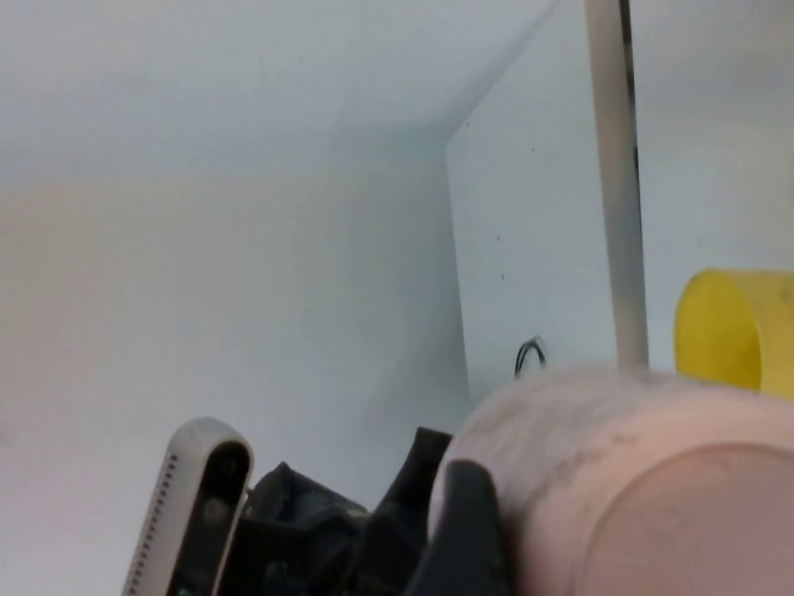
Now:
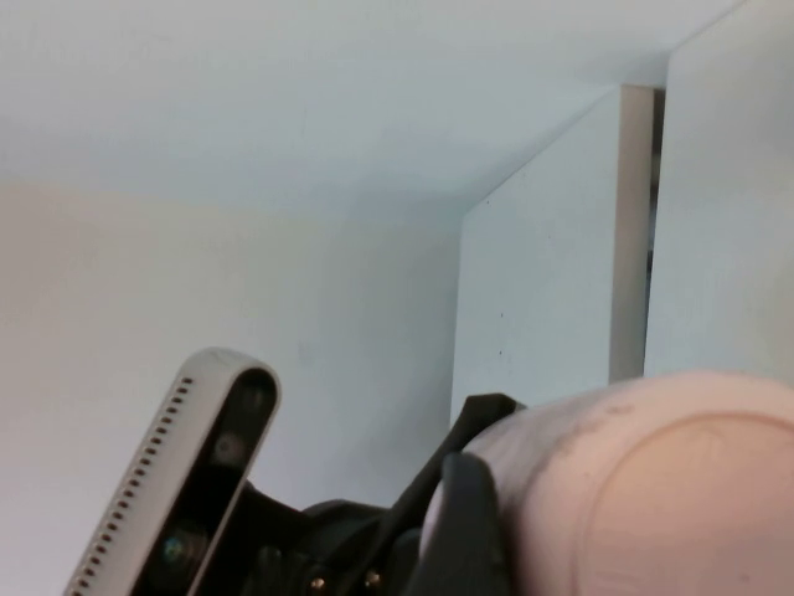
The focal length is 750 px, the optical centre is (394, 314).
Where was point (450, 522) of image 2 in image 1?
on the gripper
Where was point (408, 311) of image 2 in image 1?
[407, 250]
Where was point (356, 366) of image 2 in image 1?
[364, 315]
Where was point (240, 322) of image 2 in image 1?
[240, 289]
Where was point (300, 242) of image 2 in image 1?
[286, 199]
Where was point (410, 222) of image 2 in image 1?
[393, 160]
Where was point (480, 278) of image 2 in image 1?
[472, 205]
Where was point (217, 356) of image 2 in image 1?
moved
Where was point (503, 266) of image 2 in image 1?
[492, 188]
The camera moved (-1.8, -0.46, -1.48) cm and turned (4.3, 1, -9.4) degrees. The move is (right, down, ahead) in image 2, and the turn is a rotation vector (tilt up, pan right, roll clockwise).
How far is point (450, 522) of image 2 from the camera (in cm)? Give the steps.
Same point in image 1: it moves with the camera, so can't triangulate
Estimated depth ≈ 9.4 cm
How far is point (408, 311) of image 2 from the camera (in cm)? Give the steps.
Same point in image 1: (407, 250)
Lens distortion: small
Without the rotation = (407, 250) rotated by (-4.3, -1, 9.4) degrees = (400, 308)
Shift in x = 400 - 408 = -8 px, too small to triangulate
Estimated depth ≈ 141.6 cm
